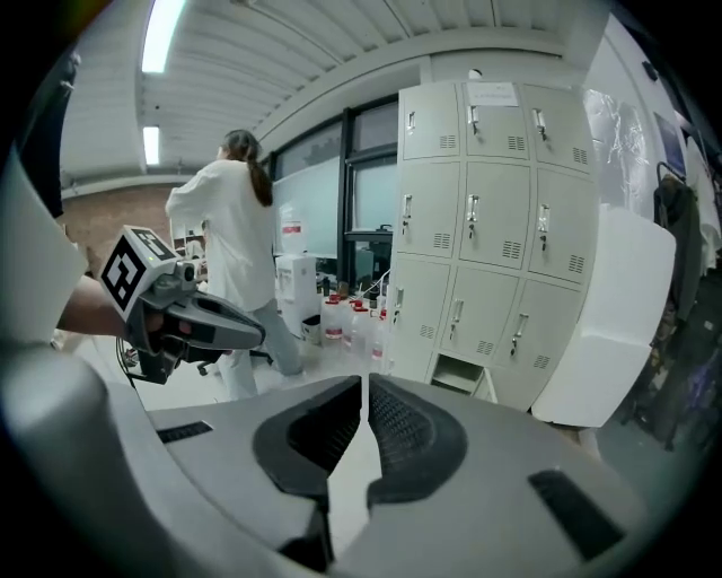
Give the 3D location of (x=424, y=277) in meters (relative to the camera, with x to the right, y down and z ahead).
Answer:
(0.302, -0.063, 0.804)

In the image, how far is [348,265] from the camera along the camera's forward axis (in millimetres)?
2070

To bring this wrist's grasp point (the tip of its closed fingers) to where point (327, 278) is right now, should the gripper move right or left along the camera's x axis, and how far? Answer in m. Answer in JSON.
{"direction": "left", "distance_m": 0.413}

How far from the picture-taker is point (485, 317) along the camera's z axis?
26.69 inches

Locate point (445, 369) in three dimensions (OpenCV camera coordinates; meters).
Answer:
(0.546, 0.529, 1.013)

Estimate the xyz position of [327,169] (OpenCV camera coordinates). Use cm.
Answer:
(-45.5, -156.5, 194.0)

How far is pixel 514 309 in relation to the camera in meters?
0.60

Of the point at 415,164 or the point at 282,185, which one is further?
the point at 282,185

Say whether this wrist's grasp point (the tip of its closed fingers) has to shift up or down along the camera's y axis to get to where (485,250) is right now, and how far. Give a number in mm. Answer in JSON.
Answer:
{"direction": "up", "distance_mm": 223}

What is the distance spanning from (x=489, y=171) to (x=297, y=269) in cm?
159.9

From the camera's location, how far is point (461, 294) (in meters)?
0.72

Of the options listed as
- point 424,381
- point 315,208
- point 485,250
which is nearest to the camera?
point 485,250

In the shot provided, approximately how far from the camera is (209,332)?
0.13 metres

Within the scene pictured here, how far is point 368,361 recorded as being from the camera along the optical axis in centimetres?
138.3

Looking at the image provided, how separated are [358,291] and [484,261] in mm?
1400

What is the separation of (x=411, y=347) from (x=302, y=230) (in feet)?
4.66

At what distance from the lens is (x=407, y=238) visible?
809mm

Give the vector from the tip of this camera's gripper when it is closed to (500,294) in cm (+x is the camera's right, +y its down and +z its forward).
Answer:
(60.3, -3.6, 51.9)

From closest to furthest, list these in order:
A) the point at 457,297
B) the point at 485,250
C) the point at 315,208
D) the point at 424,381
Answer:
the point at 485,250
the point at 457,297
the point at 424,381
the point at 315,208

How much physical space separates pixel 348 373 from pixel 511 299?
124.0cm

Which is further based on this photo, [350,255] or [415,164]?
[350,255]

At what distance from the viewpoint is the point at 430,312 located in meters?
0.83

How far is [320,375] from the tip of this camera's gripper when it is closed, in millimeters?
1416

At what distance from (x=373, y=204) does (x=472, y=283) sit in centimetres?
142.3

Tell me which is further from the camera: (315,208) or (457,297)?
(315,208)

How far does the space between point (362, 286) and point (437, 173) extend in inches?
55.58

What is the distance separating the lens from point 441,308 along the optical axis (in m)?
0.79
